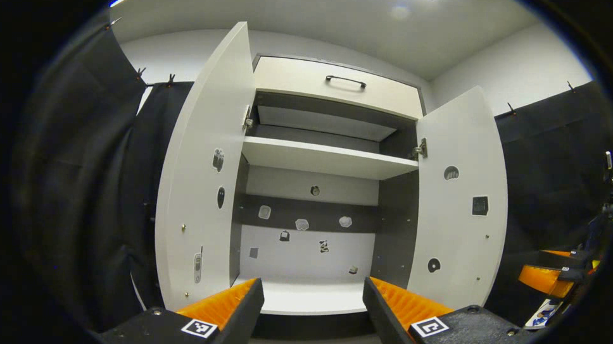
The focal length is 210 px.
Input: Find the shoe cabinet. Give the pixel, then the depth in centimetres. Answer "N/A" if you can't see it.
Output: 316,204, 73 centimetres
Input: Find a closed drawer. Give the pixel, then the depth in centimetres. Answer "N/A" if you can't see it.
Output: 335,86, 50 centimetres
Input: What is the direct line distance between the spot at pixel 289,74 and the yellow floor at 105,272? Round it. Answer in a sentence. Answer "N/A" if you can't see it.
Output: N/A
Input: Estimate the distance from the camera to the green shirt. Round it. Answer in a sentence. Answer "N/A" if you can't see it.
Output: N/A
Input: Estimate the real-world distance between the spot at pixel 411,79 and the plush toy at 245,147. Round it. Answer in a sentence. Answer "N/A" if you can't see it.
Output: N/A
